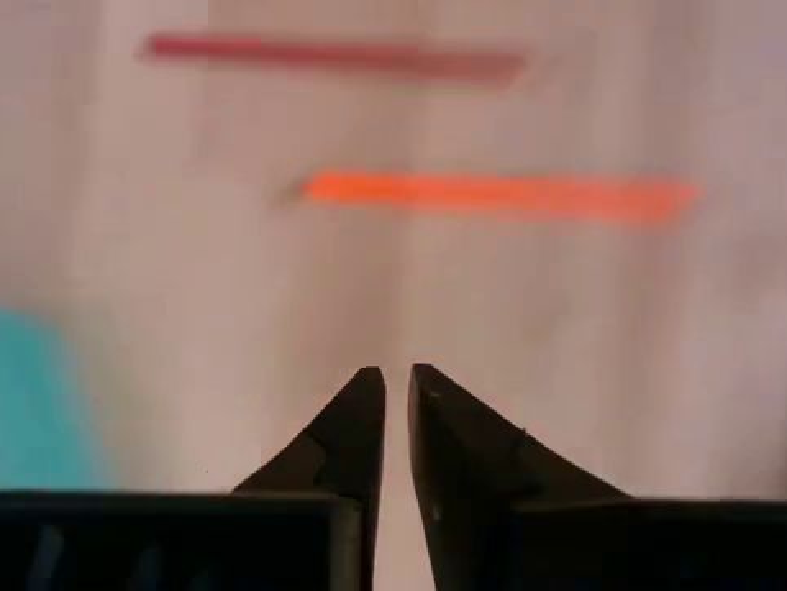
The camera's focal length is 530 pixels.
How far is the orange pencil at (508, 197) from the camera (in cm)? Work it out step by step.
Physical span ≈ 17.5 cm
Edges: (305, 192), (687, 203)
Span in the image = √((687 − 305)² + (203 − 192)²) = 382 px
Distance = focal length × physical span ÷ span in the image = 530 × 17.5 ÷ 382 = 24.3 cm
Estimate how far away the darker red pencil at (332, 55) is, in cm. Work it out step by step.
Physical span ≈ 16.9 cm
Edges: (146, 43), (519, 68)
Span in the image = √((519 − 146)² + (68 − 43)²) = 374 px
Distance = focal length × physical span ÷ span in the image = 530 × 16.9 ÷ 374 = 23.9 cm
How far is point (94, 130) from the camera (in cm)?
23.4
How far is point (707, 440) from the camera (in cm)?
23.7
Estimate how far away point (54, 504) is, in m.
0.04
